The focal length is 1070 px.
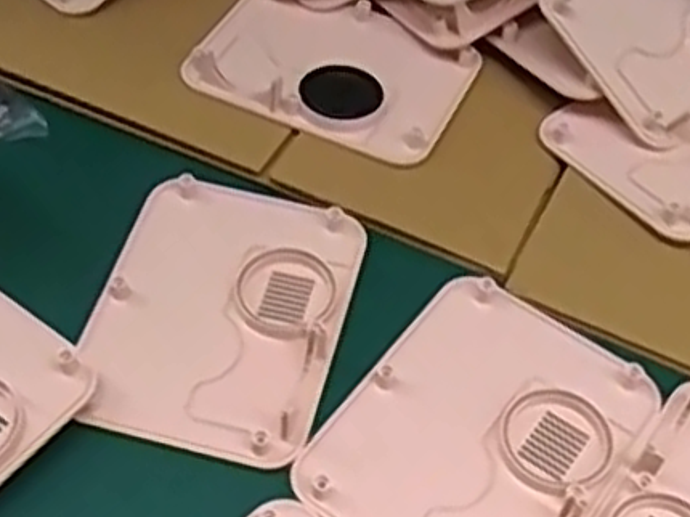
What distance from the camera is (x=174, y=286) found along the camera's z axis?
439 millimetres

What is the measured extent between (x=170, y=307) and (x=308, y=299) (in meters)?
0.06

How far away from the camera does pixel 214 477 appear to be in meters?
0.39

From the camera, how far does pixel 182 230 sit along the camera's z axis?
0.46 m

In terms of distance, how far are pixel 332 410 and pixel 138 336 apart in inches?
3.30

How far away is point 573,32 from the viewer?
1.621 ft

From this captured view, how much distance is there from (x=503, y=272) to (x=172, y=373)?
14.4cm

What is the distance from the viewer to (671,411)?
1.348 ft

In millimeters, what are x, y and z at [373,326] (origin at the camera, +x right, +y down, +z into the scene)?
(11, 27, 429)

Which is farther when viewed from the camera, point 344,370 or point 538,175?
point 538,175

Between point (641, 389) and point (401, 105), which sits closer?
point (641, 389)

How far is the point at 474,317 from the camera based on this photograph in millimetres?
436

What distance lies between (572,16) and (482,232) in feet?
0.37

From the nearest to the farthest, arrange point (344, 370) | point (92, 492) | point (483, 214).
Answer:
1. point (92, 492)
2. point (344, 370)
3. point (483, 214)

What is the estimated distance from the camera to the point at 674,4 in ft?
1.67

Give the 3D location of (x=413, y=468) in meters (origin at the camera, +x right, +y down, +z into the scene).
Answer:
(0.025, 0.077, 0.393)

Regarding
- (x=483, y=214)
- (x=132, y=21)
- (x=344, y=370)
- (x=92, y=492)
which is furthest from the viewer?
(x=132, y=21)

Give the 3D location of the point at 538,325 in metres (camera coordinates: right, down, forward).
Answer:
(0.078, 0.027, 0.435)

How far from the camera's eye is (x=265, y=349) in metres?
0.42

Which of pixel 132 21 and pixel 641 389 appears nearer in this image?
pixel 641 389

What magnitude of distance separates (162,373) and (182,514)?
0.202 feet

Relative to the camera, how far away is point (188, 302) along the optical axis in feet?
1.43

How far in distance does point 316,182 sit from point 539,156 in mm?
106
